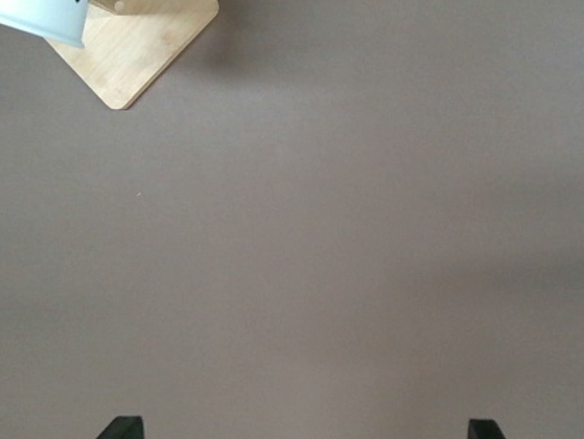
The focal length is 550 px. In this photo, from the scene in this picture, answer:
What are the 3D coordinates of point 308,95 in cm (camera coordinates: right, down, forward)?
(1.9, -12.9, 57.9)

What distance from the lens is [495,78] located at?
54.7 centimetres

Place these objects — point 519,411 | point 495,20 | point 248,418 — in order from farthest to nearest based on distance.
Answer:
point 248,418 → point 519,411 → point 495,20

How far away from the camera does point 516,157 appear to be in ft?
1.823

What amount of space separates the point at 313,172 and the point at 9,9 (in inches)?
13.06

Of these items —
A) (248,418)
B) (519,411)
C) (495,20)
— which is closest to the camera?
(495,20)

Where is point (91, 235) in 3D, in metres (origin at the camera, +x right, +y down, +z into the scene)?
(-0.226, 0.019, 0.641)

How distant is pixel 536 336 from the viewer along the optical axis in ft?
1.908

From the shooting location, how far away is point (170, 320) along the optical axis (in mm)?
644

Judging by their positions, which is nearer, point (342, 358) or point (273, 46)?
point (273, 46)

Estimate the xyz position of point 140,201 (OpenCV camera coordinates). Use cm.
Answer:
(-16.6, -1.9, 62.6)

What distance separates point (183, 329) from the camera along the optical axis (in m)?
0.643

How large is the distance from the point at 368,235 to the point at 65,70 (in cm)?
37.1

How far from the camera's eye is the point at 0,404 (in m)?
0.695

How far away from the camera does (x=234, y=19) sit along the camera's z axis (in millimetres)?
579

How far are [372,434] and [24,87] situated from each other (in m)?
0.550

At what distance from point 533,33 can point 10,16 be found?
45.8 cm

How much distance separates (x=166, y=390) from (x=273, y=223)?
0.243 meters

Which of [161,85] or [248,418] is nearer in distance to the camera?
[161,85]

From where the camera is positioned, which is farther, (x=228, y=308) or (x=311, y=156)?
(x=228, y=308)

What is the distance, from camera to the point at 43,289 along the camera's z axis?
66.1cm

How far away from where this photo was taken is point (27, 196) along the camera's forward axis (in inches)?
25.41
